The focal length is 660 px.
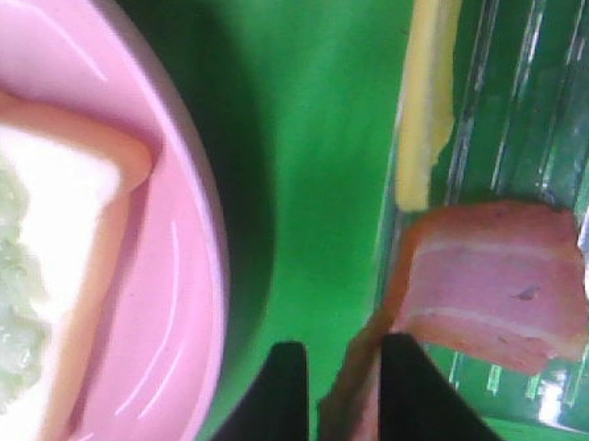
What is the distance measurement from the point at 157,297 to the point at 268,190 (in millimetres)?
46

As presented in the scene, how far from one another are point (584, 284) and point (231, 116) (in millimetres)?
105

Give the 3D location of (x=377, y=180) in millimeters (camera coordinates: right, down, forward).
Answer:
(22, -11, 178)

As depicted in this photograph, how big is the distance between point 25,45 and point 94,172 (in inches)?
1.54

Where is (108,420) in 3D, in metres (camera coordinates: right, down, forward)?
(-0.058, 0.063, 0.213)

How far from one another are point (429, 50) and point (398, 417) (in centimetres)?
5.3

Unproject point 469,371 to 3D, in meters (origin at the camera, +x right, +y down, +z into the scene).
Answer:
(0.051, 0.044, 0.193)

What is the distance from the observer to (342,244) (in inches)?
7.31

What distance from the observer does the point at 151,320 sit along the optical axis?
197 mm

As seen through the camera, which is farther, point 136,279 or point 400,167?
point 136,279

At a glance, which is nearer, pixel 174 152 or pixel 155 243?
pixel 174 152

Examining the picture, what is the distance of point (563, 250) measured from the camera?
6.71 inches

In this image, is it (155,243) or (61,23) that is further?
(155,243)

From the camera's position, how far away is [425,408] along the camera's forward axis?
0.090 m

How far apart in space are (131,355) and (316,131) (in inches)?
3.51

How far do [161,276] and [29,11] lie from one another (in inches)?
3.03

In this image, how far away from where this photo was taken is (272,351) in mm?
113

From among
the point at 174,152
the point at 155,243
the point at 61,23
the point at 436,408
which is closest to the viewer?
the point at 436,408

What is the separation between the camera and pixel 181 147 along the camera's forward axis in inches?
5.77

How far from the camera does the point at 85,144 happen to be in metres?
0.168

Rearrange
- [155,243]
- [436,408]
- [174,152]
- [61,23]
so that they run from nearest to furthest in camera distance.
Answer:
1. [436,408]
2. [174,152]
3. [61,23]
4. [155,243]

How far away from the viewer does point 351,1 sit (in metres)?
0.163

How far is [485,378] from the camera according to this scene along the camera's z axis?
192 mm
